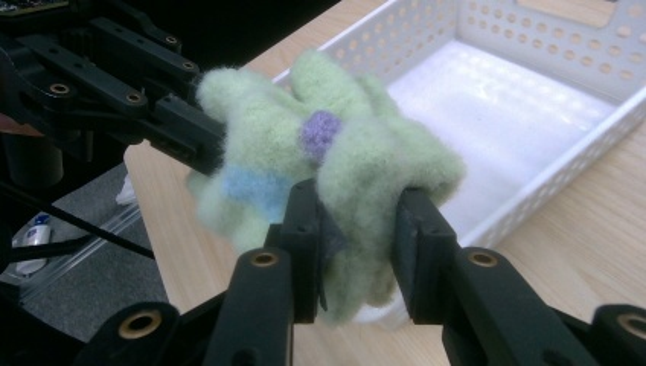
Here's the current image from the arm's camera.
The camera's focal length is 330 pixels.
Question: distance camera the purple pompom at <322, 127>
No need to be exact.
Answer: Approximately 10 centimetres.

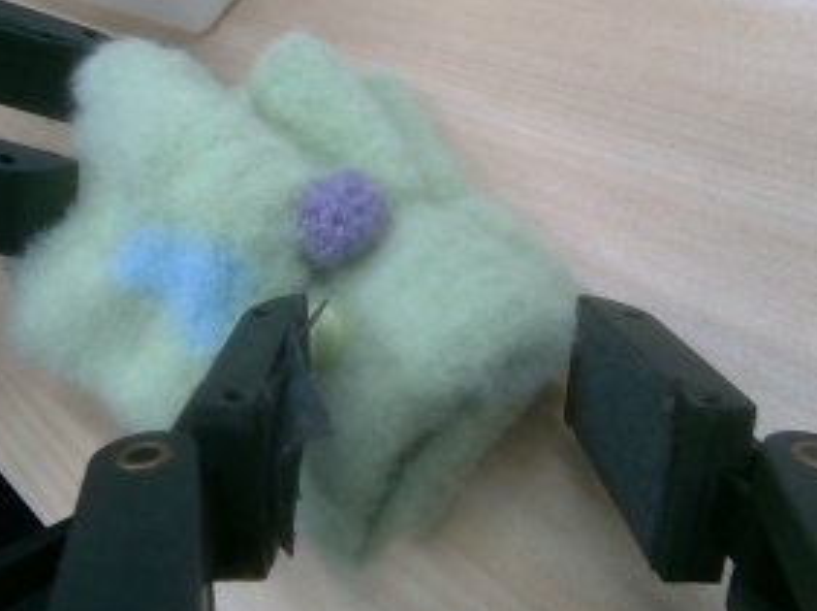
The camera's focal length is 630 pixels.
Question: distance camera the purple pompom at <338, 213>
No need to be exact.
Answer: Approximately 9 centimetres.

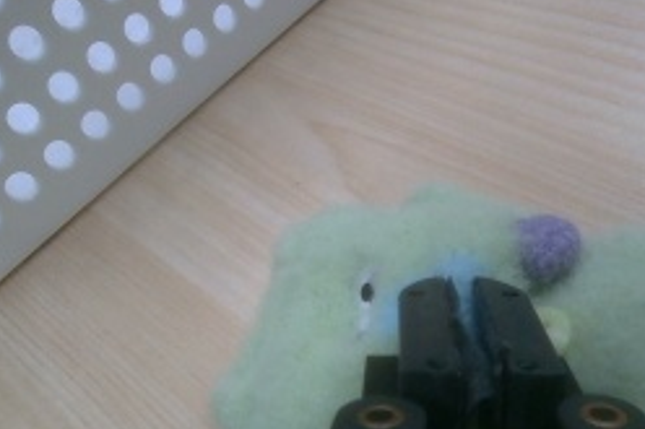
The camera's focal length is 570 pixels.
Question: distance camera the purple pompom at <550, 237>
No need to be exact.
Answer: Approximately 13 centimetres.

